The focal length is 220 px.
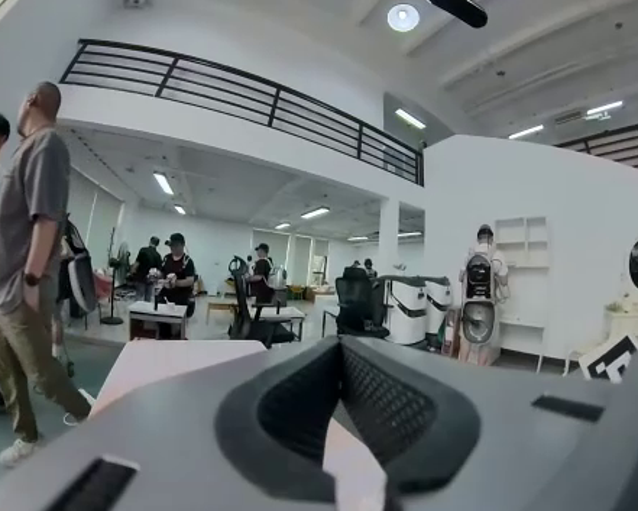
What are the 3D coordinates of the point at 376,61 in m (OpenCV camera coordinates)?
(1.170, -4.039, 3.415)

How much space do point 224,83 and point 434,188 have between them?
3.875m

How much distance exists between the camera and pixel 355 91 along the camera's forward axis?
331.1 cm

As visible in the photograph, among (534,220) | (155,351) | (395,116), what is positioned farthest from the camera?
(395,116)

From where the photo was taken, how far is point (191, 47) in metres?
2.091

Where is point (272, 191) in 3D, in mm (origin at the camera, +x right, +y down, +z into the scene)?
(-932, -1252, 4174)

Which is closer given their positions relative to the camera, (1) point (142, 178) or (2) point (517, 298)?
(2) point (517, 298)

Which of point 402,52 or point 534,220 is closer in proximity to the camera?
point 534,220

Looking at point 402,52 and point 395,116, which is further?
point 395,116

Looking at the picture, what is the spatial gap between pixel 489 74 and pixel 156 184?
8.540m

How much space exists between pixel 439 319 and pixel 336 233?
4.813m

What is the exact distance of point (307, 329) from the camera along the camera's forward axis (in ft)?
13.602

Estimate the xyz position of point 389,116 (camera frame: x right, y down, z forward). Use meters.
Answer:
(1.955, -3.850, 5.130)

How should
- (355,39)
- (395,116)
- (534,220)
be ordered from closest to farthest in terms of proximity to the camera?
(534,220) → (355,39) → (395,116)

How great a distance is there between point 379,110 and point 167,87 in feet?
11.922

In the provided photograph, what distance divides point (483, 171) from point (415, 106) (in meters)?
2.545

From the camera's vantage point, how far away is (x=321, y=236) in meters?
7.474

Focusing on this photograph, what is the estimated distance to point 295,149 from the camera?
2.633 metres

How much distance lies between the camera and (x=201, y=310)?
16.178ft

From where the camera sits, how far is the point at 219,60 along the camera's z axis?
2.291m

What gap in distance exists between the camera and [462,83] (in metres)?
3.971

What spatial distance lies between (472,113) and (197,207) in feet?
28.648

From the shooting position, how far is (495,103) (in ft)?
13.887
